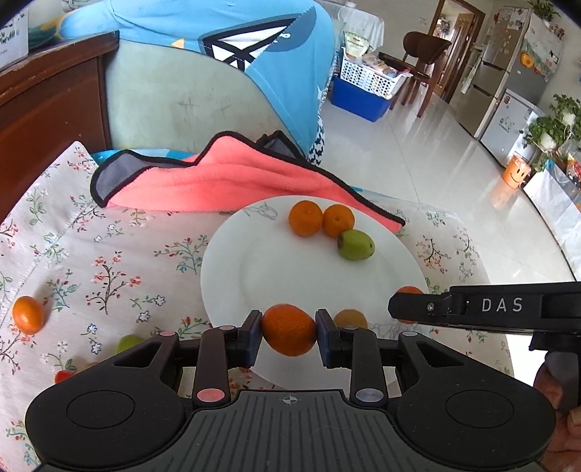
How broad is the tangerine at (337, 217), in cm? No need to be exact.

~3 cm

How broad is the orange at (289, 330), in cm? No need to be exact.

~3 cm

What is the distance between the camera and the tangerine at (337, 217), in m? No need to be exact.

~0.26 m

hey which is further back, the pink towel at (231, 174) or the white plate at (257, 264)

The pink towel

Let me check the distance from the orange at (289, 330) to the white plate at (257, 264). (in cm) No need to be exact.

~11 cm

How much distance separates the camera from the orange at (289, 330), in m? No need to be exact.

~0.13 m

